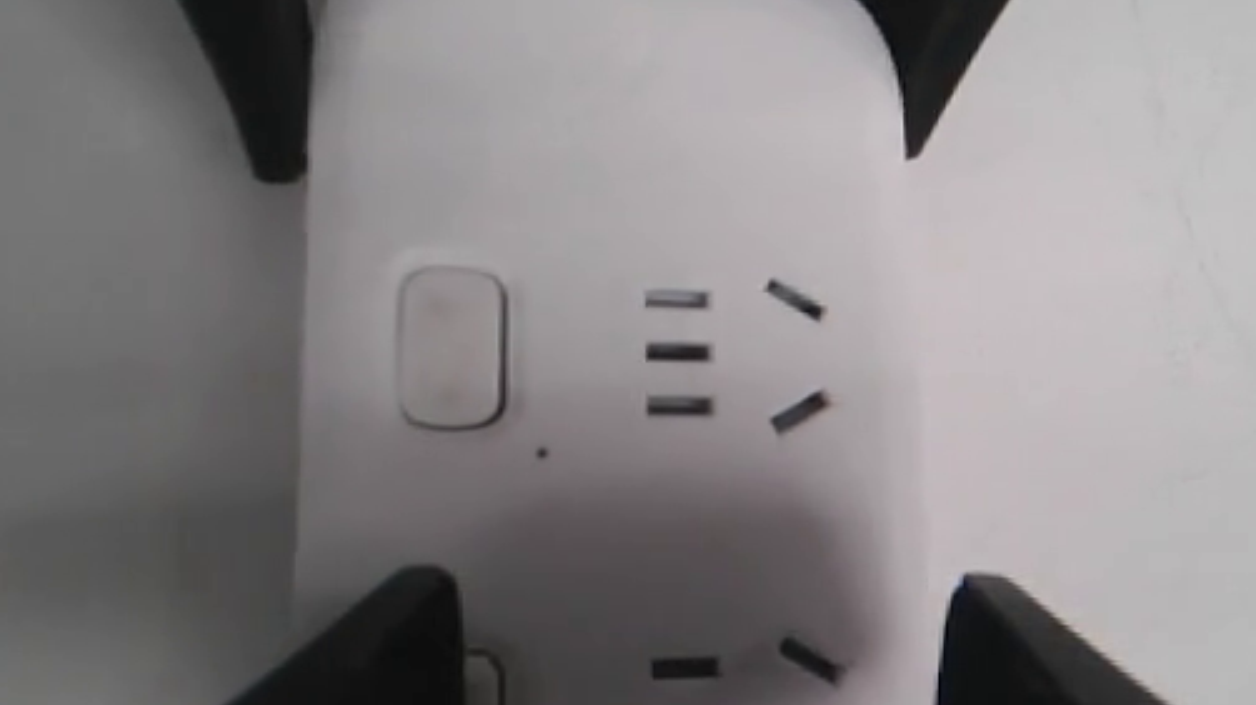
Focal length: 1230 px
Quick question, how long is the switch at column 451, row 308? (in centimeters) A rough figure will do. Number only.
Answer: 2
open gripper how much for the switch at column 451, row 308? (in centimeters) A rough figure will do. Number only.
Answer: 1
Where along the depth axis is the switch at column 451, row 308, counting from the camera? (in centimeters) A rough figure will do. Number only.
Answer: 13
